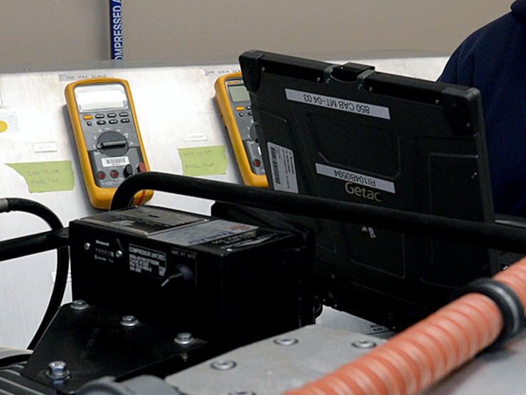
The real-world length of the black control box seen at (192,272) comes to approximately twenty-five centimetres.
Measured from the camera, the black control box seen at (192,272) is one hundred thirty-eight centimetres away.
